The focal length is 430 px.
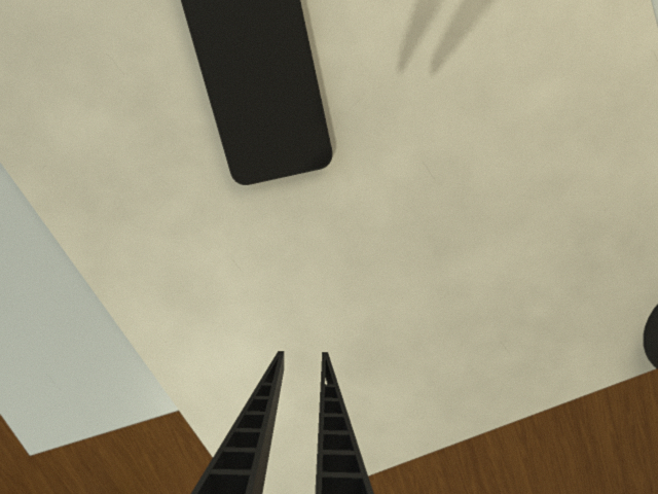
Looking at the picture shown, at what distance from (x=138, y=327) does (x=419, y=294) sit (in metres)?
0.223

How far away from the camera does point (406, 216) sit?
306 millimetres

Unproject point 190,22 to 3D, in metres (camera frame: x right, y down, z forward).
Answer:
(-0.085, -0.139, 0.264)

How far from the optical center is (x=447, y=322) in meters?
0.331

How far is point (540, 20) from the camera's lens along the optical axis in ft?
0.872

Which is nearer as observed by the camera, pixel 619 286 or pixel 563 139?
pixel 563 139

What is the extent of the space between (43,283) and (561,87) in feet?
1.313

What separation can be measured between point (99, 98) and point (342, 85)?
0.164 metres

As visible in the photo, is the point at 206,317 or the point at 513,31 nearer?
the point at 513,31

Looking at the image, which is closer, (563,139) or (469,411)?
(563,139)

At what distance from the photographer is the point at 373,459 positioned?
37.3 centimetres

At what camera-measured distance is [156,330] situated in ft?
1.115

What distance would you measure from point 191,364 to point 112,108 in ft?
0.662

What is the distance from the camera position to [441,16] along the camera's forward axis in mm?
267

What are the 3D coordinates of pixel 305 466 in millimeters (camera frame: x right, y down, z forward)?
(-20, 194, 378)

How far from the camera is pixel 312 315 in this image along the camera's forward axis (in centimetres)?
33.2

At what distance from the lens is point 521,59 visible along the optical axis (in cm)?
27.3
